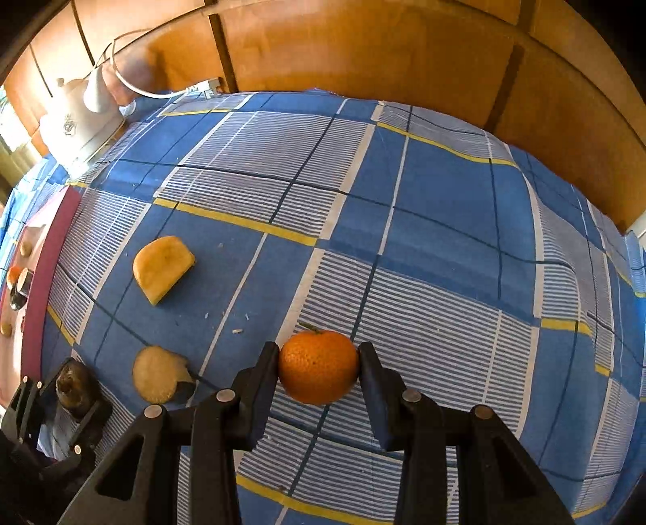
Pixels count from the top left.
Q1. Between pixel (475, 285) and pixel (336, 80), which is further from where the shot was taken?
A1. Pixel (336, 80).

Q2. Find the depth of pixel (309, 384). A rough figure will do.
A2. 10 centimeters.

Q3. I'd like the distance from the camera to pixel (394, 327). A rough figure will do.
A3. 14 centimeters.

Q4. Check: pixel (231, 280) nearer than 6.6 centimeters to camera?
A4. No.

